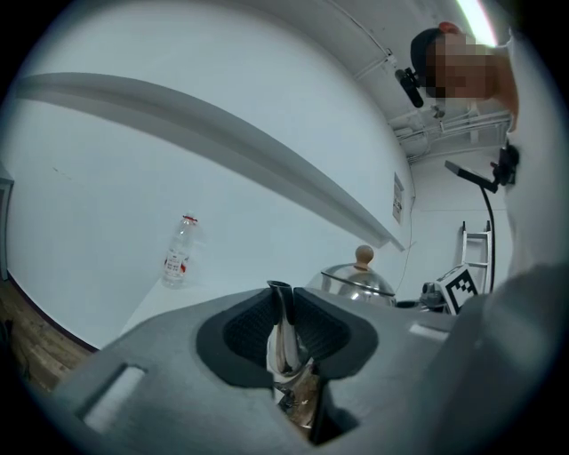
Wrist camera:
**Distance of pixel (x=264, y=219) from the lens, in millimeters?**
690 mm

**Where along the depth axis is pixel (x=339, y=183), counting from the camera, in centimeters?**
72.3 cm

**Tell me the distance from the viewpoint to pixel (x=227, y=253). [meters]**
0.602 m

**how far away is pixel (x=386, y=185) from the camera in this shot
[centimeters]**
110.9 cm

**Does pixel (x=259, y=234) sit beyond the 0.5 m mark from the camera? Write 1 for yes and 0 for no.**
1

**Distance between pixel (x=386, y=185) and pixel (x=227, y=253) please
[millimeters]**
1471 mm

